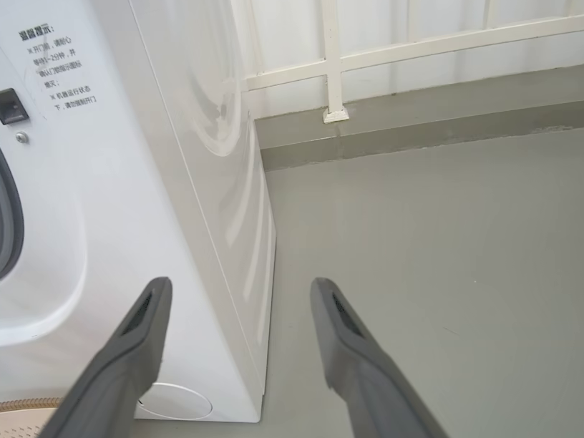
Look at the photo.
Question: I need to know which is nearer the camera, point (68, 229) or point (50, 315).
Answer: point (68, 229)

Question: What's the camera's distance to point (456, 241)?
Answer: ~691 mm

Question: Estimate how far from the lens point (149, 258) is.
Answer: ~270 mm

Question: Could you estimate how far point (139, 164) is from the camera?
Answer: ~221 mm

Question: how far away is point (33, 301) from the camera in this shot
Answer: ~334 mm

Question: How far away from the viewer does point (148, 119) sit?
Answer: ~221 mm

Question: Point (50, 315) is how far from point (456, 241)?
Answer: ~658 mm

